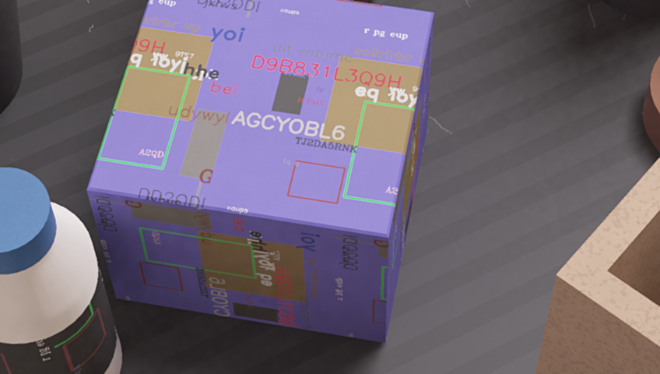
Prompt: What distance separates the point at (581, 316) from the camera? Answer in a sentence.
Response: The range from the camera to the point at (581, 316) is 385 millimetres.

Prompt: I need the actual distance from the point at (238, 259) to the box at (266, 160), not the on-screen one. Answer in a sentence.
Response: The direct distance between the point at (238, 259) and the box at (266, 160) works out to 37 millimetres.

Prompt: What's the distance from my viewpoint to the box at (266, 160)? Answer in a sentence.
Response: Along the camera's viewing axis, the box at (266, 160) is 513 millimetres out.

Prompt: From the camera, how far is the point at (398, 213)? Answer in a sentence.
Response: The camera is separated from the point at (398, 213) by 527 millimetres.

